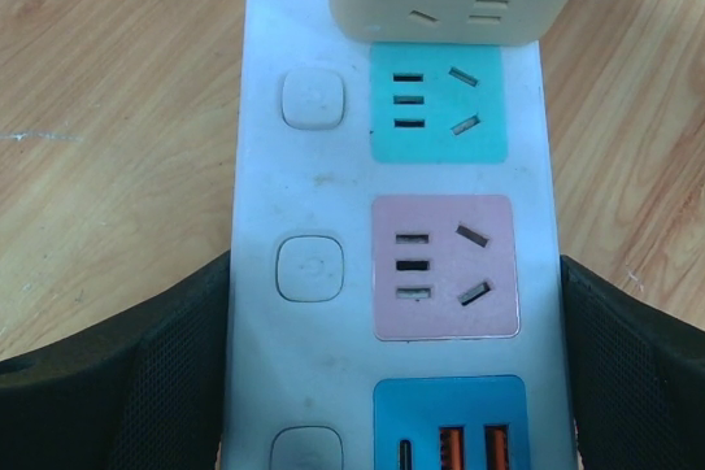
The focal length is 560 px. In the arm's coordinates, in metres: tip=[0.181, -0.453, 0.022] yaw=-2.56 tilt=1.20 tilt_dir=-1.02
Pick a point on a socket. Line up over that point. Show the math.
Socket: pixel (444, 239)
Going straight down, the gripper lands at: (404, 266)
Gap right in the image ≈ 0.007 m
Gap up in the image ≈ 0.002 m
Image right, in the arm's axes = (cos(yaw), sin(yaw)) = (cos(-2.56), sin(-2.56)) = (-0.836, -0.549)
Image up, in the arm's axes = (-sin(yaw), cos(yaw)) = (0.549, -0.836)
Move = gap right × image right + gap up × image up = 0.007 × (-0.836, -0.549) + 0.002 × (0.549, -0.836) = (-0.005, -0.006) m
Target = tip + move = (0.181, -0.453) + (-0.005, -0.006) = (0.176, -0.459) m
Length of the move = √((-0.005)² + (-0.006)²) = 0.008 m
Already lined up (within 0.02 m)? 0.008 < 0.02, so yes
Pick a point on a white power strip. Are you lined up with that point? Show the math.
White power strip: pixel (399, 397)
Going straight down, the gripper lands at: (404, 266)
Gap right in the image ≈ -0.003 m
Gap up in the image ≈ -0.033 m
Image right, in the arm's axes = (cos(yaw), sin(yaw)) = (cos(-2.56), sin(-2.56)) = (-0.836, -0.549)
Image up, in the arm's axes = (-sin(yaw), cos(yaw)) = (0.549, -0.836)
Move = gap right × image right + gap up × image up = -0.003 × (-0.836, -0.549) + (-0.033) × (0.549, -0.836) = (-0.016, 0.029) m
Target = tip + move = (0.181, -0.453) + (-0.016, 0.029) = (0.165, -0.424) m
Length of the move = √((-0.016)² + 0.029²) = 0.033 m
Lined up (within 0.02 m)? 0.033 ≥ 0.02, so no
